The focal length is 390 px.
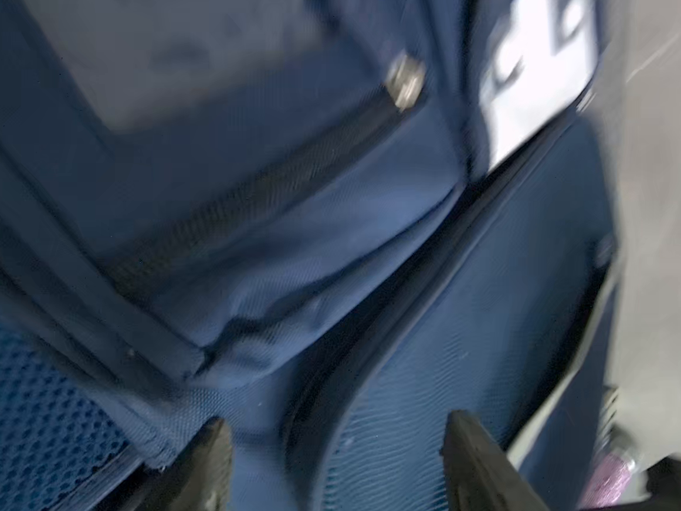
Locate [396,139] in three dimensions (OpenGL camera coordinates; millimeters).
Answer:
(20, 39, -139)

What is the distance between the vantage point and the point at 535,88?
0.202 meters

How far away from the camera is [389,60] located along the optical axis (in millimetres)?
140

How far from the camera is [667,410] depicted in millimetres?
662

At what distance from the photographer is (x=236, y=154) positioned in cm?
11.4

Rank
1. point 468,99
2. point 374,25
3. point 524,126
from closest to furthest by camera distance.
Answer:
1. point 374,25
2. point 468,99
3. point 524,126

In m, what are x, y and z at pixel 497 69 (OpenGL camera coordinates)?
(0.071, 0.080, -0.174)

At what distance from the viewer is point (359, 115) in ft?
0.437

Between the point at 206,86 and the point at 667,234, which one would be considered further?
the point at 667,234

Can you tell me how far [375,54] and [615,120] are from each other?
1.868ft

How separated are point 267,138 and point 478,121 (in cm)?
10.2

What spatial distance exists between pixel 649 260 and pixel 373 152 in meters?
0.663

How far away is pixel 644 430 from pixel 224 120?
0.865 m

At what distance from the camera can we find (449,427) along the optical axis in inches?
3.62

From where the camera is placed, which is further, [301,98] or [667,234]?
[667,234]

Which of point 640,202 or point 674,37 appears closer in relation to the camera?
point 674,37

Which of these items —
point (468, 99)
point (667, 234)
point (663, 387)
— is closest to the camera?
point (468, 99)

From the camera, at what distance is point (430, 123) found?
6.02 inches

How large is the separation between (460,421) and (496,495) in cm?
1.9

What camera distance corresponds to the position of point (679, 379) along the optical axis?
633 mm

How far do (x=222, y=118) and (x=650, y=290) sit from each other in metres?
0.729

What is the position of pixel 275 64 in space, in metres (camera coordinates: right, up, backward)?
(-0.020, 0.056, -0.118)

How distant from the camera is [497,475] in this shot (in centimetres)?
7.7
